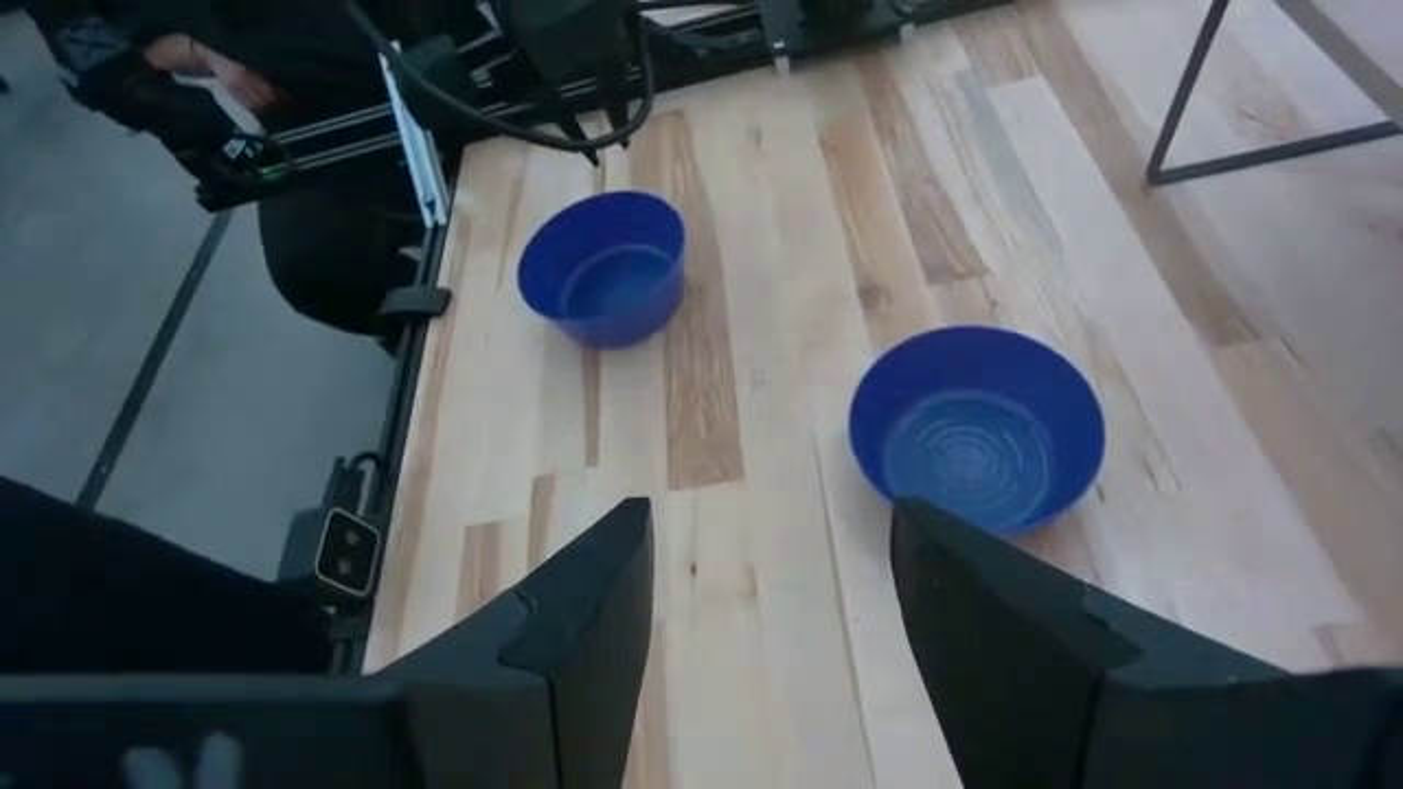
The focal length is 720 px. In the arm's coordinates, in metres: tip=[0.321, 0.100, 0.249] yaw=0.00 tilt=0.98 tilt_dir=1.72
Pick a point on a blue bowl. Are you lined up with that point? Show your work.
Blue bowl: at (976, 424)
Going straight down, the gripper lands at: (850, 761)
Gap right in the image ~ 0.086 m
Gap up in the image ~ 0.163 m
Image right, in the arm's axes = (cos(yaw), sin(yaw)) = (cos(0.00), sin(0.00)) = (1.000, 0.000)
Image up, in the arm's axes = (-sin(yaw), cos(yaw)) = (0.000, 1.000)
Move = gap right * image right + gap up * image up = 0.086 * (1.000, 0.000) + 0.163 * (0.000, 1.000) = (0.086, 0.163) m
Goal = tip + move = (0.321, 0.100) + (0.086, 0.163) = (0.407, 0.263) m
Length of the move = sqrt(0.086**2 + 0.163**2) = 0.184 m
Lined up (within 0.02 m)? 0.184 >= 0.02, so no
